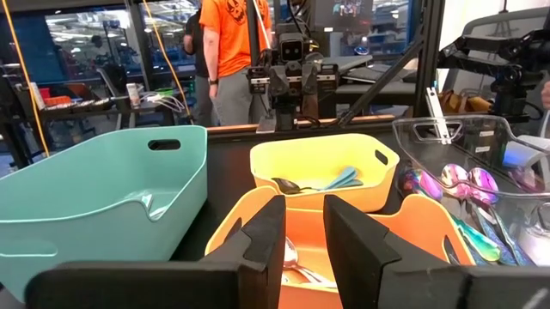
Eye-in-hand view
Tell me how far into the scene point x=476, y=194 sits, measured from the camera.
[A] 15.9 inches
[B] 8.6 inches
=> [A] 15.9 inches
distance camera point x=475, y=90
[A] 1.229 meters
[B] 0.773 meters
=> [A] 1.229 meters
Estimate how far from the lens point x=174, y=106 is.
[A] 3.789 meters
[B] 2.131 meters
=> [B] 2.131 meters
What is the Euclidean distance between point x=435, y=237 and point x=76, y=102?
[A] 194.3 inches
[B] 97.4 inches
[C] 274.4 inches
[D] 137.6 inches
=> [B] 97.4 inches
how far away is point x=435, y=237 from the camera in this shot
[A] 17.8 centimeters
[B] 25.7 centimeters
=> [B] 25.7 centimeters
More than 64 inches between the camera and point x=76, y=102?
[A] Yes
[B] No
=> [A] Yes
